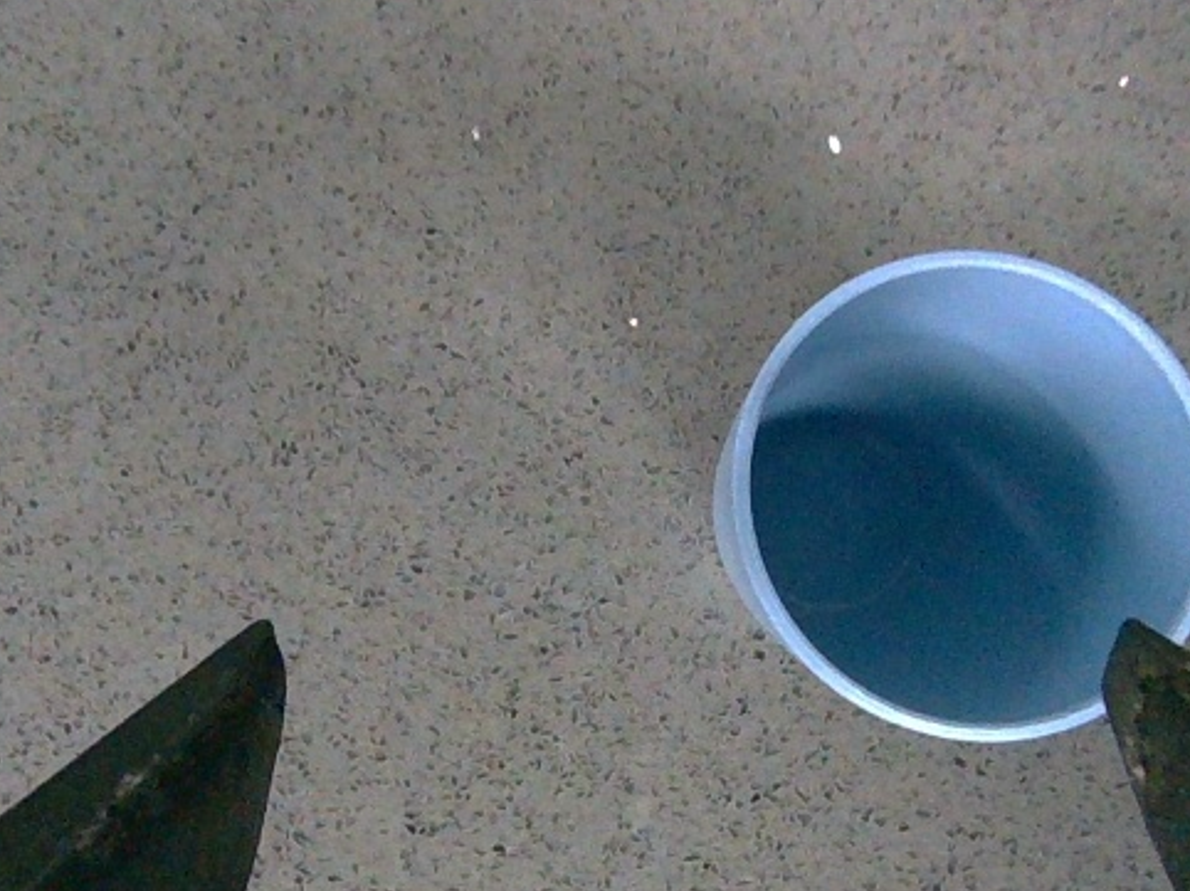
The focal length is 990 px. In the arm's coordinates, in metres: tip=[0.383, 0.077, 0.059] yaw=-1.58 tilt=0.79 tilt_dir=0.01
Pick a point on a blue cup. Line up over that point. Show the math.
Blue cup: at (969, 480)
Going straight down, the gripper lands at: (626, 693)
Error right in the image ≈ 0.083 m
Error up in the image ≈ 0.052 m
Image right, in the arm's axes = (cos(yaw), sin(yaw)) = (cos(-1.58), sin(-1.58)) = (-0.009, -1.000)
Image up, in the arm's axes = (-sin(yaw), cos(yaw)) = (1.000, -0.009)
Move = error right × image right + error up × image up = 0.083 × (-0.009, -1.000) + 0.052 × (1.000, -0.009) = (0.051, -0.083) m
Goal = tip + move = (0.383, 0.077) + (0.051, -0.083) = (0.434, -0.006) m
Length of the move = √(0.051² + (-0.083)²) = 0.097 m
Lined up already (within 0.02 m)? 0.097 ≥ 0.02, so no
